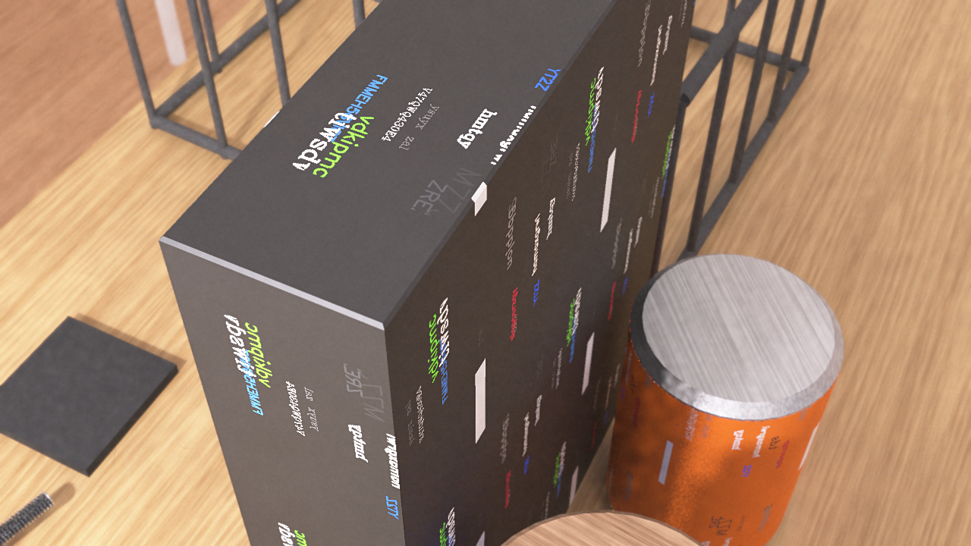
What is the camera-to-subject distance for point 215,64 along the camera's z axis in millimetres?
658

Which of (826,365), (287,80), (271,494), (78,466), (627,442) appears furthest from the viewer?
(287,80)

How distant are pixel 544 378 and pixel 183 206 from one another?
0.995 feet

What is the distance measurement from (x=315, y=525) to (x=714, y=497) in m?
0.178

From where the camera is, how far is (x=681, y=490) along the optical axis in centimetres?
42.1

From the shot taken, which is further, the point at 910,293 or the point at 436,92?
the point at 910,293

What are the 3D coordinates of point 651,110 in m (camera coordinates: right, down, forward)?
(0.052, -0.051, 0.363)

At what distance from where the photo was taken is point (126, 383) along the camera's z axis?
513 millimetres

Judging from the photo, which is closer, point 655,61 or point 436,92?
point 436,92

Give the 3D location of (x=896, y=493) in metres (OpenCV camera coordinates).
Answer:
(0.171, 0.092, 0.485)

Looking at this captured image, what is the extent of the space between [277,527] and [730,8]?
1.499 ft

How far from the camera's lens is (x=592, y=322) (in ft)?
1.289

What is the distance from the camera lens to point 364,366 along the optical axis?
22.8cm

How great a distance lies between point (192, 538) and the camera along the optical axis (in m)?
0.470

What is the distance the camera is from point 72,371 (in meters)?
0.517

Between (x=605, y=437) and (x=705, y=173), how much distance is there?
128 mm

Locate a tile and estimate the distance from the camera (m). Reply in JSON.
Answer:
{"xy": [80, 394], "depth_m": 0.509}

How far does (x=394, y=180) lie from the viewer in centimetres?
24.1
